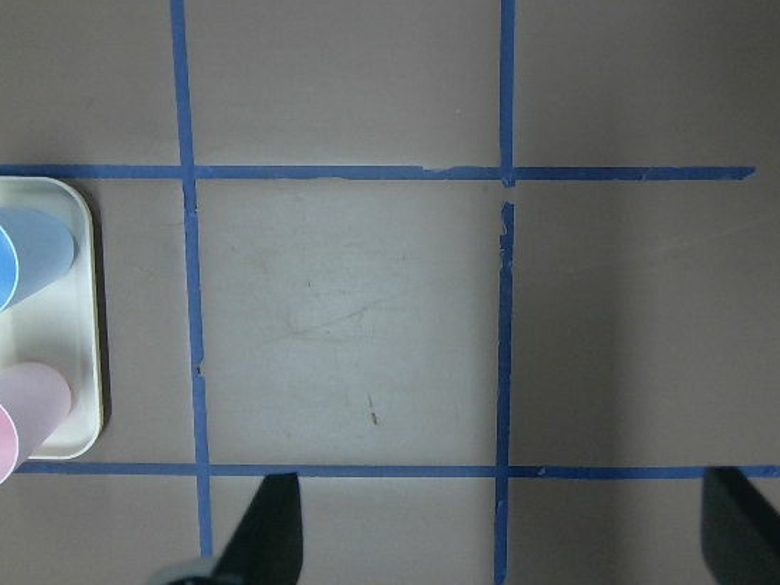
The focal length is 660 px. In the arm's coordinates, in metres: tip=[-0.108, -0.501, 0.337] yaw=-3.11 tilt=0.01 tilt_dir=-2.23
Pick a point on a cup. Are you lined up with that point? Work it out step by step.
Cup: pixel (33, 248)
Going straight down, the gripper lands at: (465, 273)
Offset right in the image ≈ -0.291 m
Offset up in the image ≈ 0.031 m
Image right, in the arm's axes = (cos(yaw), sin(yaw)) = (cos(-3.11), sin(-3.11)) = (-1.000, -0.032)
Image up, in the arm's axes = (-sin(yaw), cos(yaw)) = (0.032, -1.000)
Move = offset right × image right + offset up × image up = -0.291 × (-1.000, -0.032) + 0.031 × (0.032, -1.000) = (0.292, -0.022) m
Target = tip + move = (-0.108, -0.501) + (0.292, -0.022) = (0.184, -0.523) m
Distance to move = √(0.292² + (-0.022)²) = 0.293 m
Lined up (within 0.02 m)? 0.293 ≥ 0.02, so no
